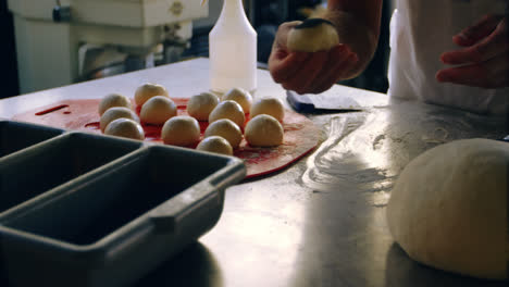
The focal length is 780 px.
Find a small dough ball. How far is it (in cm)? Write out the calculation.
Location: (313, 36)
Edges: (287, 40), (336, 33)
Apparent span = √((336 − 287)² + (40 − 33)²) = 49 px
Real span ≈ 6.2 cm
Depth = focal length × real span / apparent span = 780 × 6.2 / 49 = 98.7 cm
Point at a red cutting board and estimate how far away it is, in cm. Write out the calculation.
Location: (249, 154)
Edges: (14, 115), (312, 148)
Apparent span = √((312 − 14)² + (148 − 115)²) = 300 px
Real span ≈ 39.9 cm
Depth = focal length × real span / apparent span = 780 × 39.9 / 300 = 103.7 cm
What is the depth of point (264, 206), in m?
0.821
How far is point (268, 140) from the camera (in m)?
0.976
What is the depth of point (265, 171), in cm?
89.9
